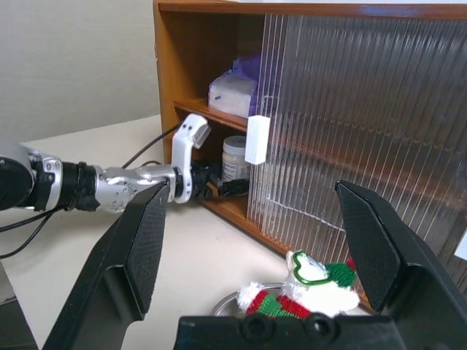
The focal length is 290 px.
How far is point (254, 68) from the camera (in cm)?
37.9
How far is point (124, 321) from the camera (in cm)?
7.4
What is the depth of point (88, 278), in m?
0.07
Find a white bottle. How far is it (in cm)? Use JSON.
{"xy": [236, 169], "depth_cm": 42.7}
